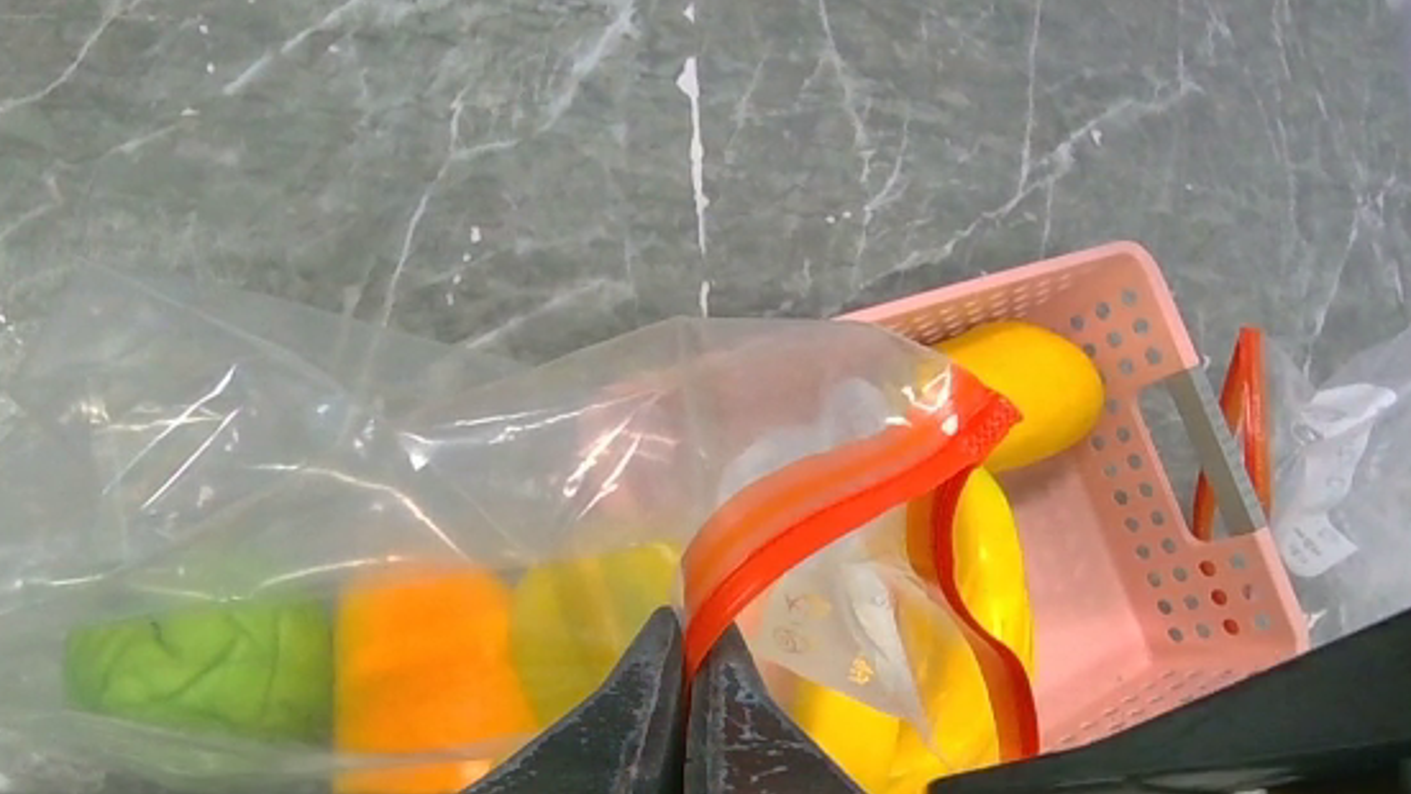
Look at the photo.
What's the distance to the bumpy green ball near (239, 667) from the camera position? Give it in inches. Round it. About 10 in.
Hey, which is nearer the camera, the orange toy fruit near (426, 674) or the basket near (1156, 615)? The orange toy fruit.
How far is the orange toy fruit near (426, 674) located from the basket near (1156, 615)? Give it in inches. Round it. About 15 in.
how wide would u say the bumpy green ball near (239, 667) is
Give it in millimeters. About 31 mm.
